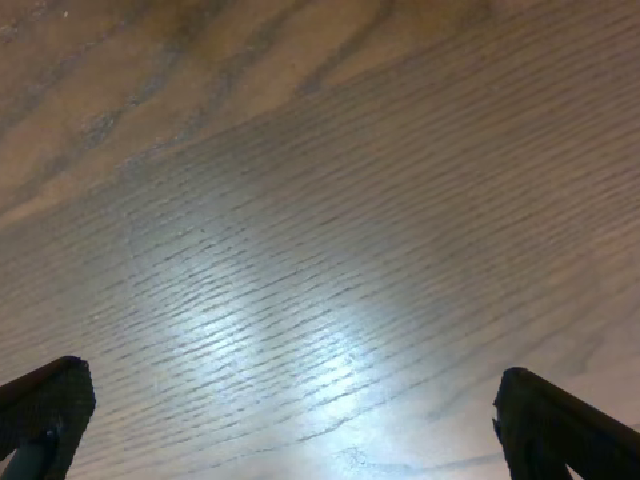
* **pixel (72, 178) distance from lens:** 17.4 centimeters
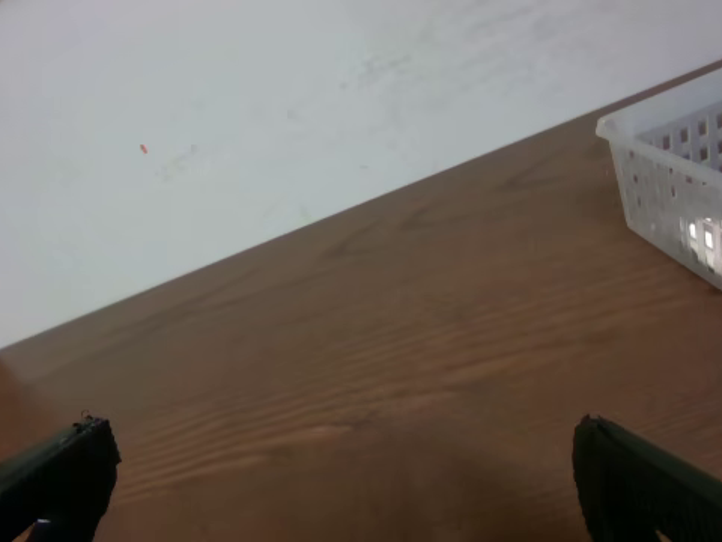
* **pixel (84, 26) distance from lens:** 49.6 centimeters
